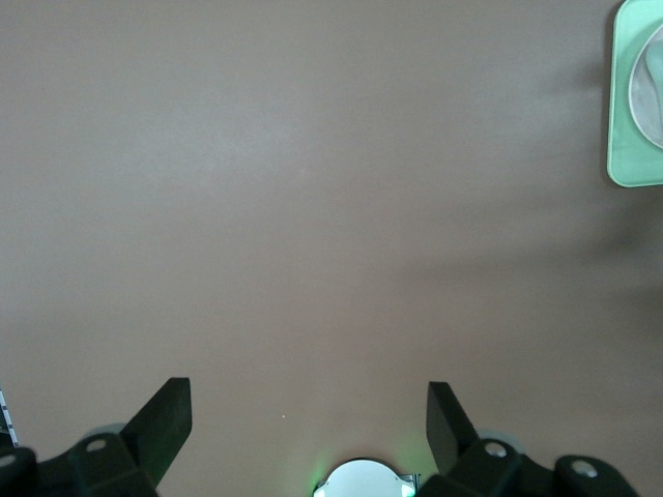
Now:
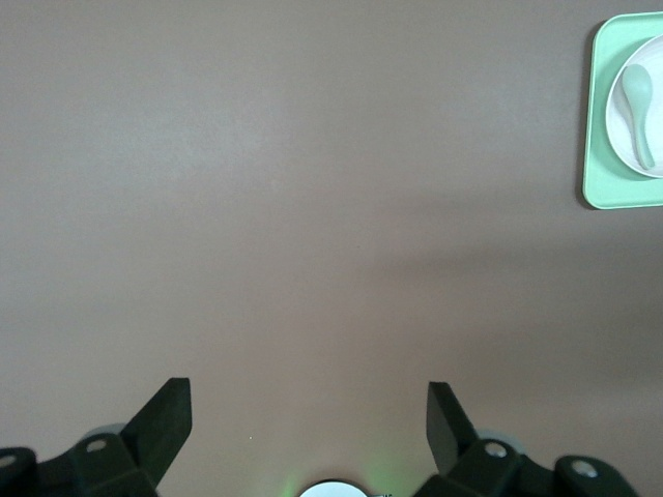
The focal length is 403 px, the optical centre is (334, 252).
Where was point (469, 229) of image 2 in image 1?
[493, 210]
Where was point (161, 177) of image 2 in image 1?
[197, 168]
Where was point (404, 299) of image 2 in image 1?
[430, 281]
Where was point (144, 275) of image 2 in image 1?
[182, 262]
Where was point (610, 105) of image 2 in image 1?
[633, 83]
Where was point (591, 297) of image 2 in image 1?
[618, 276]
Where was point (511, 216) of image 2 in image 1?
[534, 197]
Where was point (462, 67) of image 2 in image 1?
[482, 53]
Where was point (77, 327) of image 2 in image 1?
[121, 311]
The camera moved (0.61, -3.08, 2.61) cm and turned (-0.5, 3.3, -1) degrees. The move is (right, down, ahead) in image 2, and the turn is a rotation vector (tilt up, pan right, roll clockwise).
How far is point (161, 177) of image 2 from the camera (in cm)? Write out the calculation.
Match in image 1: (197, 168)
Lens distortion: small
Corrected for the turn = (197, 168) rotated by (0.5, -3.3, 1) degrees = (172, 160)
Shift in y = 160 - 177 = -17 px
Pixels from centre = 160 - 252 = -92 px
Depth = (focal length * move down - pixels from centre * move ahead) / shift = (403 * (-3.08) - (-92) * 2.61) / (-17) = (-1241.24 - (-240.12)) / (-17) = -1001.12 / (-17) = 58.9 cm
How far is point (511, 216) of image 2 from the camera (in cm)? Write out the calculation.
Match in image 1: (534, 197)
Lens distortion: small
Corrected for the turn = (534, 197) rotated by (0.5, -3.3, 1) degrees = (507, 198)
Shift in y = 198 - 216 = -18 px
Pixels from centre = 198 - 252 = -54 px
Depth = (focal length * move down - pixels from centre * move ahead) / shift = (403 * (-3.08) - (-54) * 2.61) / (-18) = (-1241.24 - (-140.94)) / (-18) = -1100.3 / (-18) = 61.1 cm
